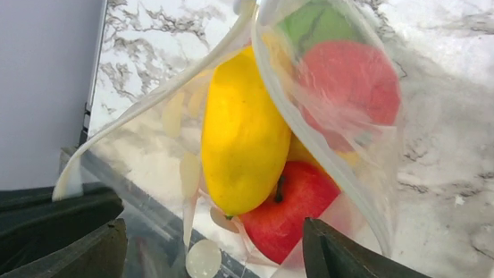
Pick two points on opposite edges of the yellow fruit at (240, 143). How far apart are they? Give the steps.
True size ~ 8.0 cm
Endpoints: (212, 82), (266, 197)
Size in the image = sqrt((266 - 212)**2 + (197 - 82)**2) = 127 px
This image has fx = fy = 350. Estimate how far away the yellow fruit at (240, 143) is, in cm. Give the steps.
Depth = focal length * true size / size in the image = 350 * 8.0 / 127 = 22.0 cm
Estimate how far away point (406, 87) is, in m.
0.282
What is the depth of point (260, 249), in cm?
24.5
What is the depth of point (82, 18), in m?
0.521
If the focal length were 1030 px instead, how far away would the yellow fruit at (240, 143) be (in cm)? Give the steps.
Depth = focal length * true size / size in the image = 1030 * 8.0 / 127 = 64.9 cm
